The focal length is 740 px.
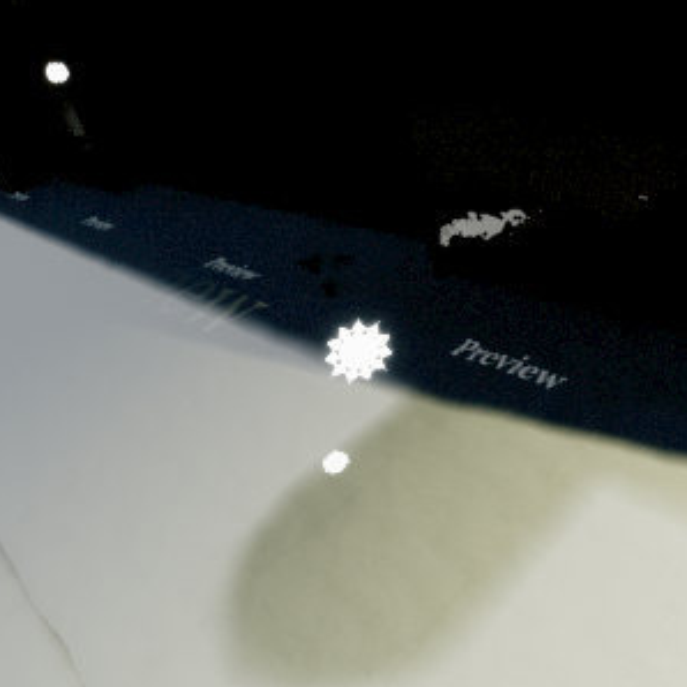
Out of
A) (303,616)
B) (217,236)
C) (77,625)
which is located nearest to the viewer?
(303,616)

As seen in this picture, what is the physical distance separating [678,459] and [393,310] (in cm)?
191

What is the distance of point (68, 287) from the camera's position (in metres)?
6.07

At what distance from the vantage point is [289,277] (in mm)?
4939

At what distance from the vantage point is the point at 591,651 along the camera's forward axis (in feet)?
7.05

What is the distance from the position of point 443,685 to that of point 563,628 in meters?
0.37

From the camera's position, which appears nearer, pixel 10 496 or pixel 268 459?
pixel 268 459

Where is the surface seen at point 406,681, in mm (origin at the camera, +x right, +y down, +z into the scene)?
(210, 935, 2313)

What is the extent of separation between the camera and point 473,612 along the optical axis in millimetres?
2397

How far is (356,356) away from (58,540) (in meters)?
2.09

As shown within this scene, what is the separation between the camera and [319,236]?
5404 millimetres

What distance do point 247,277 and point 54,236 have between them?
308 centimetres

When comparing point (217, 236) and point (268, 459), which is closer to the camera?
point (268, 459)

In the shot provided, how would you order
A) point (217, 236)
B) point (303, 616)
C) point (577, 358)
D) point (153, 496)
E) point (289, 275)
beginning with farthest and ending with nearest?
point (217, 236), point (289, 275), point (153, 496), point (577, 358), point (303, 616)

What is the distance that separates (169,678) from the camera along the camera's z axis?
2.64m

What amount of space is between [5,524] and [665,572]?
275 cm

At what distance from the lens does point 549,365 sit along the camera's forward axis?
3264mm

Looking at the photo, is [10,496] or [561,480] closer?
[561,480]

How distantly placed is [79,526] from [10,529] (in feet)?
1.17

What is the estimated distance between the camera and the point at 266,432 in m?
3.57

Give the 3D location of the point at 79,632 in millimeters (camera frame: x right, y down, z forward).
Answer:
(-853, 940, 2943)

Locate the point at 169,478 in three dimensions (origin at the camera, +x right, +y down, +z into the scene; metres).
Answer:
(-0.71, 0.54, 3.53)

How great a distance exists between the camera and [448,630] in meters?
2.38
